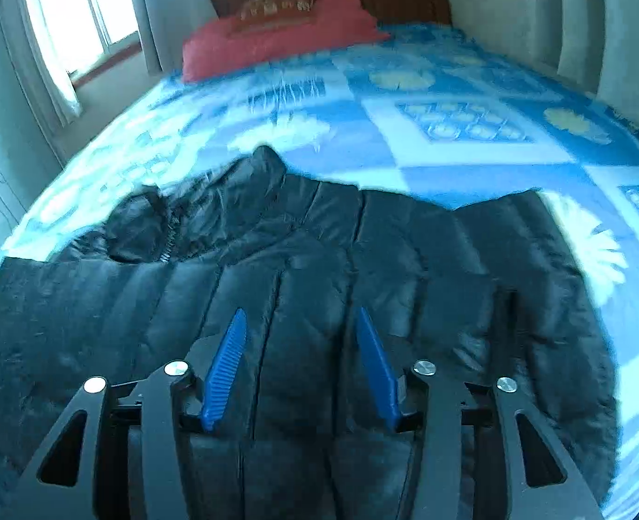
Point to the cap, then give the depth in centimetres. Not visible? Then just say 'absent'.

absent

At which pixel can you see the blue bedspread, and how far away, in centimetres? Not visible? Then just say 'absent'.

(464, 161), 26.2 cm

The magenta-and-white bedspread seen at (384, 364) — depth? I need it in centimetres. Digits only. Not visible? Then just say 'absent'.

absent

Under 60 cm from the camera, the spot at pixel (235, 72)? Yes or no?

No

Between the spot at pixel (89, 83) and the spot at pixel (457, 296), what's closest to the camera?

spot at pixel (457, 296)

